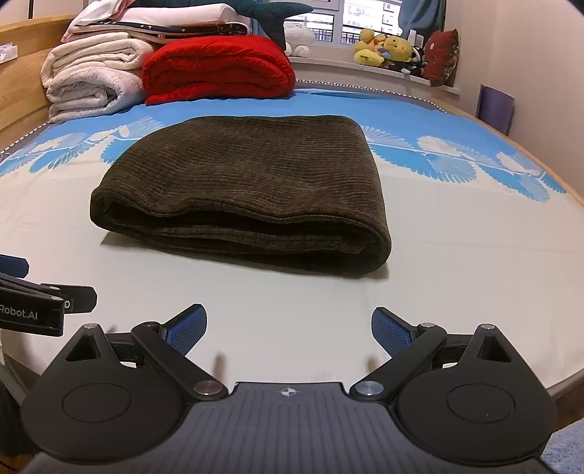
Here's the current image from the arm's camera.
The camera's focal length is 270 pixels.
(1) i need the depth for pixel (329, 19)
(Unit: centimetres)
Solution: 161.2cm.
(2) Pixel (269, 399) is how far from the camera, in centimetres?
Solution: 5.4cm.
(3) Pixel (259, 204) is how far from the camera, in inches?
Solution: 9.3in.
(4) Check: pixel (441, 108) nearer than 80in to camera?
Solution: Yes.
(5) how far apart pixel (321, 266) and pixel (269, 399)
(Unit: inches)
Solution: 8.3in.
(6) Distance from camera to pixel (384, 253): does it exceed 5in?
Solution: Yes.
